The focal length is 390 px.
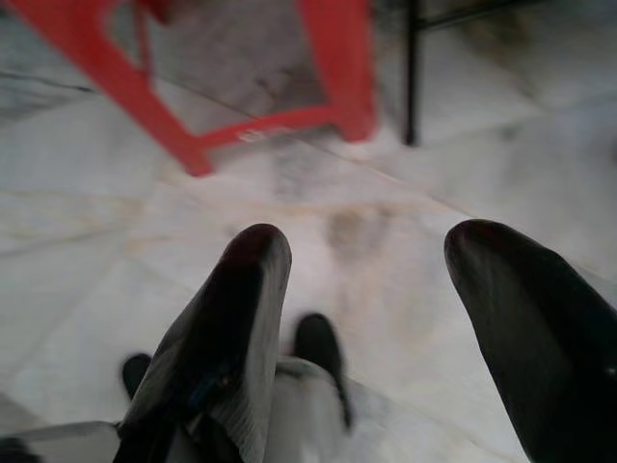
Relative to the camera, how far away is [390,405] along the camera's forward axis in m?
0.571

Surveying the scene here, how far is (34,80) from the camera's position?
2.587 feet

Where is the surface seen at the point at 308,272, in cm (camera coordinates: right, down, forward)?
(-0.1, 7.5, 62.0)

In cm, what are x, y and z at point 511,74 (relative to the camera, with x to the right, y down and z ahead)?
(40.1, -29.7, 77.2)

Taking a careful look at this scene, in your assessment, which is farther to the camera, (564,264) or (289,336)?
(289,336)

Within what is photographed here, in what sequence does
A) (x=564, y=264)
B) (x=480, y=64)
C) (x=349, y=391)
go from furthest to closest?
(x=480, y=64) → (x=349, y=391) → (x=564, y=264)

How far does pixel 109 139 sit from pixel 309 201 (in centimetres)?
41.5

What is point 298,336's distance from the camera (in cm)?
58.7

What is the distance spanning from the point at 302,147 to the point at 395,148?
0.152 meters

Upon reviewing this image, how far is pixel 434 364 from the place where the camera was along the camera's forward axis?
22.44 inches

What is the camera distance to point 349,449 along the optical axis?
572mm

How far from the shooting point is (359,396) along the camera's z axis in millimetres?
578

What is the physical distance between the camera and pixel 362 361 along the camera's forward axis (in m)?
0.585

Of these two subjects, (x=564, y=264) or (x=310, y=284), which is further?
(x=310, y=284)

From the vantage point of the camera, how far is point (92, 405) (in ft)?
2.118

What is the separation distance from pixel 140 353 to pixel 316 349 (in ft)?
0.997

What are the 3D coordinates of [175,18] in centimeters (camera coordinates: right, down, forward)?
(-26.4, -40.8, 77.3)

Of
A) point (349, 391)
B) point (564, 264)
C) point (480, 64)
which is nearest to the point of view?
point (564, 264)

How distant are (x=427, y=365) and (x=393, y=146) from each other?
13.36 inches

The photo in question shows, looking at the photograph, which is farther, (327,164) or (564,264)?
(327,164)

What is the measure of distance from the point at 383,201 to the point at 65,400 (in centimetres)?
62.5

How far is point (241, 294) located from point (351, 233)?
0.561 m

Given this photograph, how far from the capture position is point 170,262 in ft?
2.142
